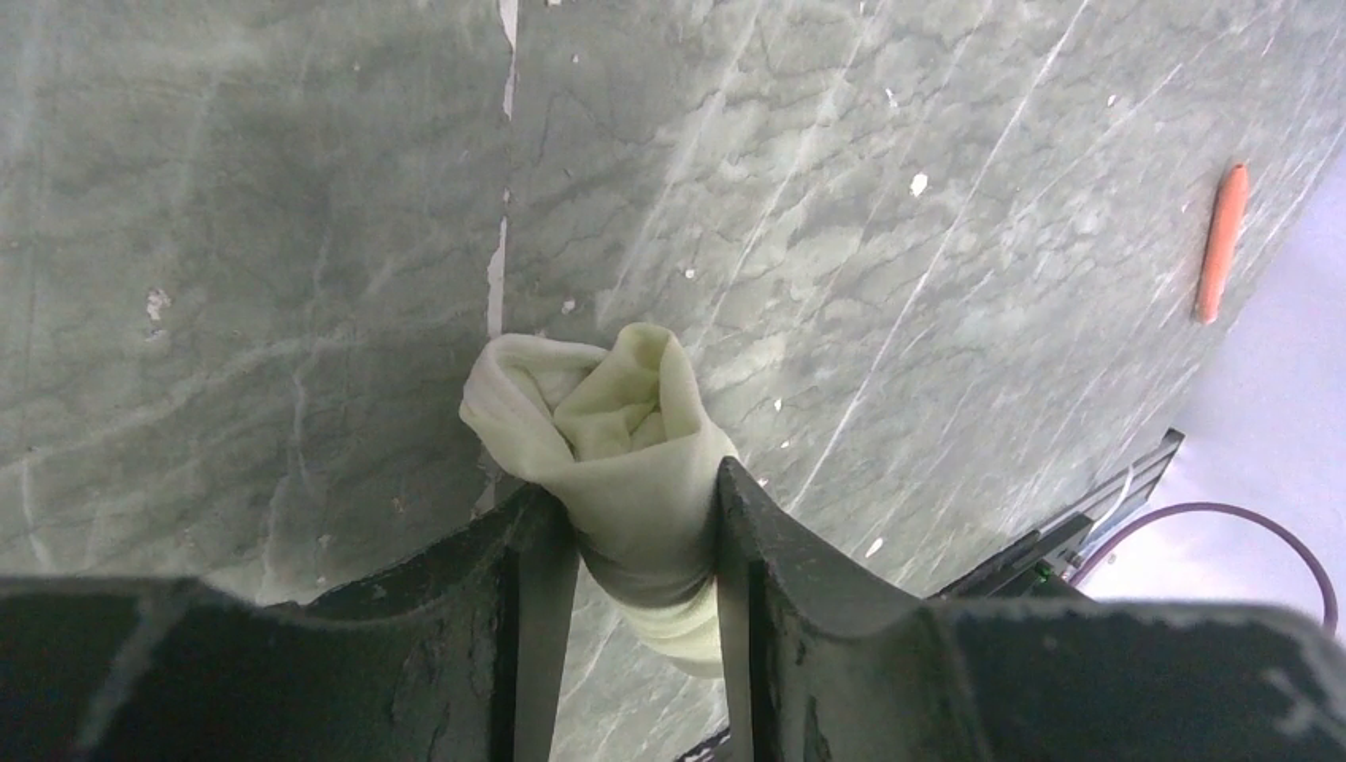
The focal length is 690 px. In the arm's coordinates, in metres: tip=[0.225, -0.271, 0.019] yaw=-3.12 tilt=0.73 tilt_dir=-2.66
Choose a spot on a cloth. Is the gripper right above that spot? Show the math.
Cloth: pixel (586, 416)
Spot straight below the gripper: (615, 441)
Gap right in the image ≈ -0.015 m
Gap up in the image ≈ 0.022 m
Image right, in the arm's axes = (cos(yaw), sin(yaw)) = (cos(-3.12), sin(-3.12)) = (-1.000, -0.022)
Image up, in the arm's axes = (-sin(yaw), cos(yaw)) = (0.022, -1.000)
Move = gap right × image right + gap up × image up = -0.015 × (-1.000, -0.022) + 0.022 × (0.022, -1.000) = (0.015, -0.022) m
Goal = tip + move = (0.225, -0.271) + (0.015, -0.022) = (0.240, -0.293) m
Distance to move = √(0.015² + (-0.022)²) = 0.027 m
Lined up (within 0.02 m)? 0.027 ≥ 0.02, so no
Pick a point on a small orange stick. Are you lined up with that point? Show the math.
Small orange stick: pixel (1230, 199)
Spot straight below the gripper: (615, 441)
Gap right in the image ≈ 0.351 m
Gap up in the image ≈ -0.008 m (measured parallel to the ground, though from here the point appears above the landing spot)
Image right, in the arm's axes = (cos(yaw), sin(yaw)) = (cos(-3.12), sin(-3.12)) = (-1.000, -0.022)
Image up, in the arm's axes = (-sin(yaw), cos(yaw)) = (0.022, -1.000)
Move = gap right × image right + gap up × image up = 0.351 × (-1.000, -0.022) + (-0.008) × (0.022, -1.000) = (-0.351, 0.000) m
Goal = tip + move = (0.225, -0.271) + (-0.351, 0.000) = (-0.126, -0.271) m
Distance to move = √((-0.351)² + 0.000²) = 0.351 m
Lined up (within 0.02 m)? 0.351 ≥ 0.02, so no
